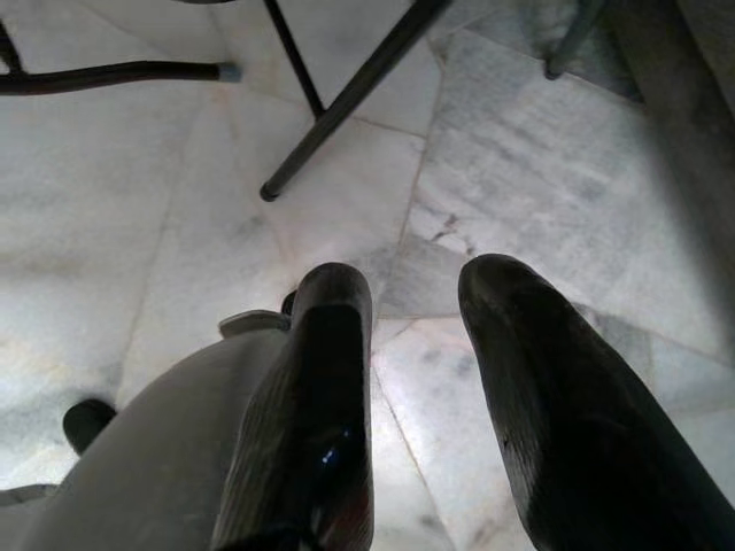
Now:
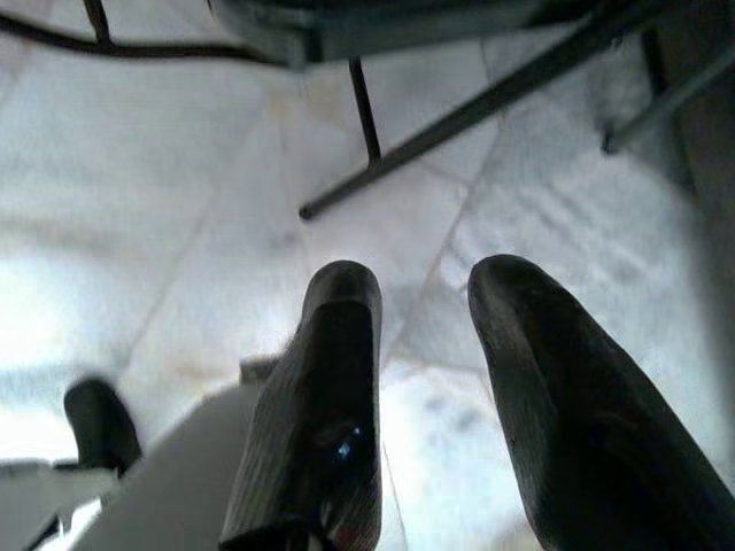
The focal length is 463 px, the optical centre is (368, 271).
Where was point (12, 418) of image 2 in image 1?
[15, 458]
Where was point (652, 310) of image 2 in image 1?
[624, 222]
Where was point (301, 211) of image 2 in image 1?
[262, 193]
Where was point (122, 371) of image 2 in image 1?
[115, 387]
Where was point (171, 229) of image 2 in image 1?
[136, 237]
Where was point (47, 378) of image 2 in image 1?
[41, 409]
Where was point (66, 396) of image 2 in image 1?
[64, 424]
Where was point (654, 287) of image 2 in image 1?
[621, 200]
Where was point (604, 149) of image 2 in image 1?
[547, 74]
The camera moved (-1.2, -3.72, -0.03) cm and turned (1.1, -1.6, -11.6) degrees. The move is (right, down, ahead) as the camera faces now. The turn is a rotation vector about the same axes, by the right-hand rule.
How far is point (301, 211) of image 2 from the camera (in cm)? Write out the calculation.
Match in image 1: (262, 193)
Lens distortion: small
With the camera's turn undone = (262, 193) rotated by (-1.1, 1.6, 11.6) degrees = (293, 184)
Disparity in y = 184 - 211 = -27 px
Pixels from centre = 184 - 271 = -87 px
Depth = (focal length · move down - pixels from centre · move ahead) / disparity = (463 · (-3.72) - (-87) · (-0.03)) / (-27) = (-1722.36 - 2.61) / (-27) = -1724.97 / (-27) = 63.9 cm
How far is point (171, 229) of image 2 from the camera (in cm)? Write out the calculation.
Match in image 1: (136, 237)
Lens distortion: small
With the camera's turn undone = (136, 237) rotated by (-1.1, 1.6, 11.6) degrees = (163, 202)
Disparity in y = 202 - 229 = -27 px
Pixels from centre = 202 - 271 = -69 px
Depth = (focal length · move down - pixels from centre · move ahead) / disparity = (463 · (-3.72) - (-69) · (-0.03)) / (-27) = (-1722.36 - 2.07) / (-27) = -1724.43 / (-27) = 63.9 cm
